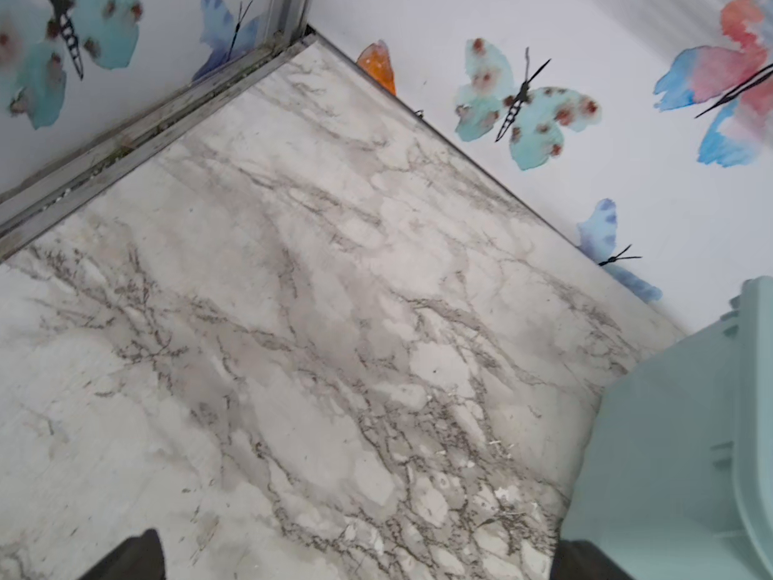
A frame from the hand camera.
[request] side-to-side offset of the light teal storage box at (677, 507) from fingertips
Measure in inches.
[reply] 6.7 in to the right
[request] how far in front of the tool tip is the light teal storage box, along the approach
Measure in inches.
[reply] 3.7 in
